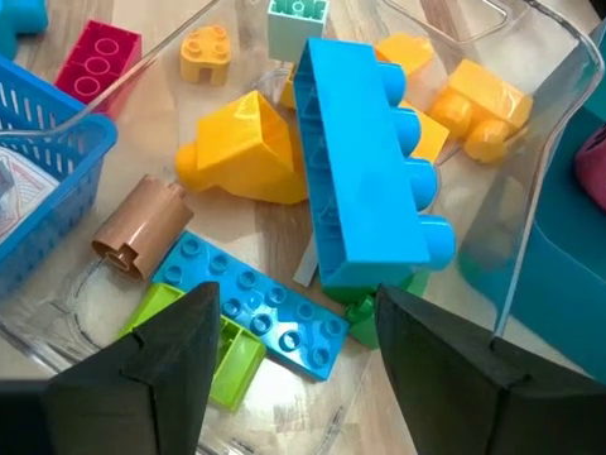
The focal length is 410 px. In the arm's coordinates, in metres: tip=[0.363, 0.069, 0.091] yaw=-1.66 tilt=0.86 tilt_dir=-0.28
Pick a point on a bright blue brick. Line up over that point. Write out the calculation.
Bright blue brick: at (301, 330)
Where the gripper would land: (245, 357)
Error right in the image ~ 0.029 m
Error up in the image ~ 0.016 m
Image right, in the arm's axes = (cos(yaw), sin(yaw)) = (cos(-1.66), sin(-1.66)) = (-0.089, -0.996)
Image up, in the arm's axes = (-sin(yaw), cos(yaw)) = (0.996, -0.089)
Move = error right * image right + error up * image up = 0.029 * (-0.089, -0.996) + 0.016 * (0.996, -0.089) = (0.013, -0.030) m
New position = tip + move = (0.363, 0.069) + (0.013, -0.030) = (0.376, 0.039) m
Distance to move = sqrt(0.013**2 + (-0.030)**2) = 0.033 m
Lined up to begin with (within 0.02 m)? 0.033 >= 0.02, so no
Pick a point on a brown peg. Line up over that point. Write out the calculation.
Brown peg: at (138, 234)
Where the gripper would land: (245, 357)
Error right in the image ~ -0.052 m
Error up in the image ~ 0.049 m
Image right, in the arm's axes = (cos(yaw), sin(yaw)) = (cos(-1.66), sin(-1.66)) = (-0.089, -0.996)
Image up, in the arm's axes = (-sin(yaw), cos(yaw)) = (0.996, -0.089)
Move = error right * image right + error up * image up = -0.052 * (-0.089, -0.996) + 0.049 * (0.996, -0.089) = (0.053, 0.047) m
New position = tip + move = (0.363, 0.069) + (0.053, 0.047) = (0.416, 0.116) m
Distance to move = sqrt(0.053**2 + 0.047**2) = 0.071 m
Lined up to begin with (within 0.02 m)? 0.071 >= 0.02, so no
